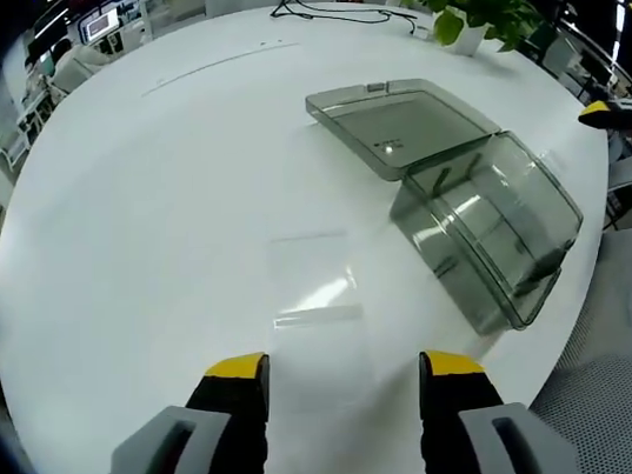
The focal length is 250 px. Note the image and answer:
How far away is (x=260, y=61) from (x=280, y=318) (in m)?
0.358

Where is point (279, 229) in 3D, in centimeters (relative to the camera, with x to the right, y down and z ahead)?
(-2.4, -0.5, 16.3)

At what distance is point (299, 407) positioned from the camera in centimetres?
11.2

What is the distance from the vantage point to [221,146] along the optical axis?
0.203 m

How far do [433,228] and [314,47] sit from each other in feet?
1.276

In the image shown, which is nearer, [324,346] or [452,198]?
[324,346]

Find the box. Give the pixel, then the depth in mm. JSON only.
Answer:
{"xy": [478, 228], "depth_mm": 166}

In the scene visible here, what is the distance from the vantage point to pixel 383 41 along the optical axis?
379 mm

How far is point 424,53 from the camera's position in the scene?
0.368m

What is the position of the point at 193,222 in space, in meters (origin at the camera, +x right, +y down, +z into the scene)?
(-0.090, -0.011, 0.165)

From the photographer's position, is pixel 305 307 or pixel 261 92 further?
pixel 261 92

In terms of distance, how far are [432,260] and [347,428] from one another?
0.376 ft

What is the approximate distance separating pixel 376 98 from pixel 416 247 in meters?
0.153

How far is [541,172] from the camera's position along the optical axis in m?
0.152

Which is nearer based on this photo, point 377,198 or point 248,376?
point 248,376

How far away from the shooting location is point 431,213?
123 millimetres

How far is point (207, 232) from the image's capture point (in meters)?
0.162

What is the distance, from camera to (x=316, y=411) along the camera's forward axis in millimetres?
111
